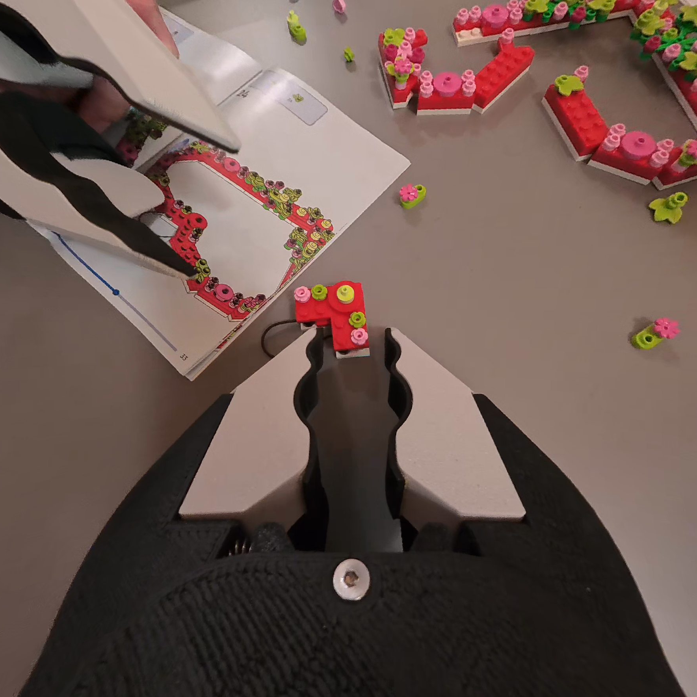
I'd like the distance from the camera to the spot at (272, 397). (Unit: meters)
Approximately 0.094 m.

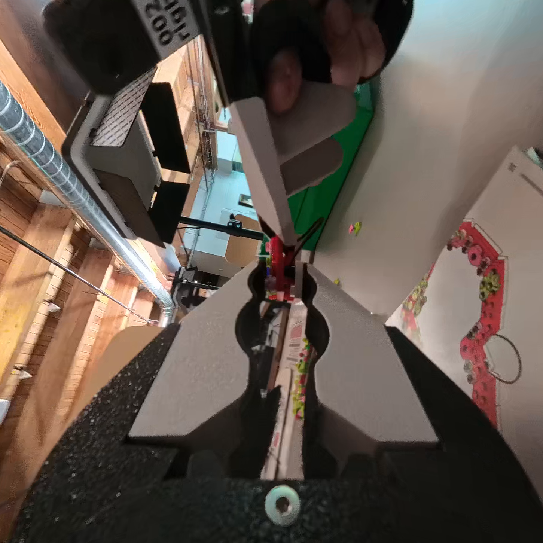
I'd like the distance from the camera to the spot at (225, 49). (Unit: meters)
Approximately 0.134 m.

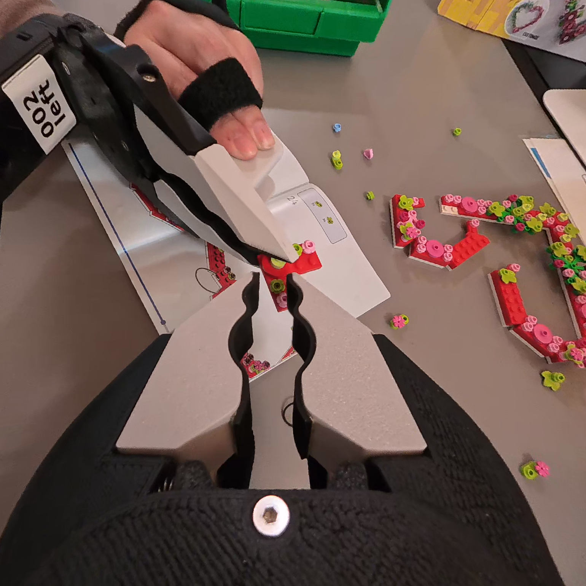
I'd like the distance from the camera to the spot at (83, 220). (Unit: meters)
Approximately 0.220 m.

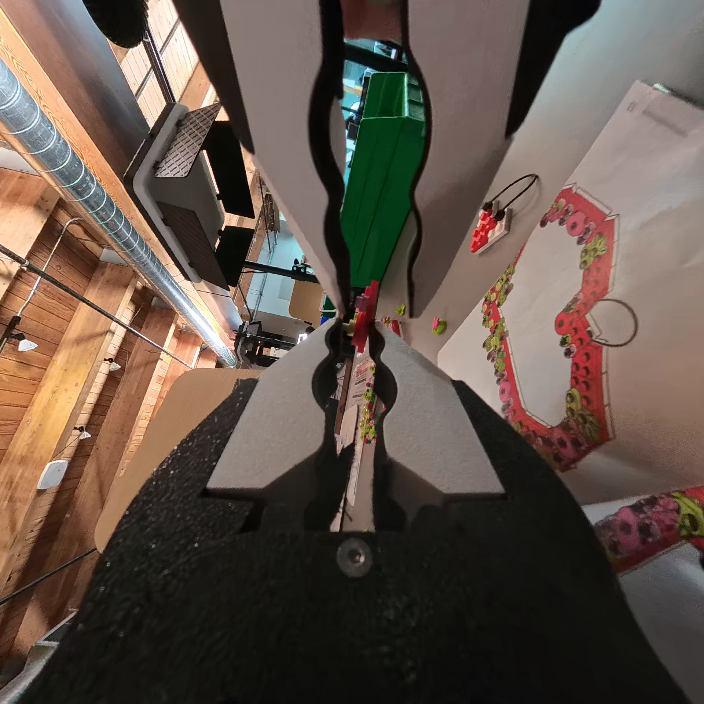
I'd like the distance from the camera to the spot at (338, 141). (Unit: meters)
Approximately 0.120 m.

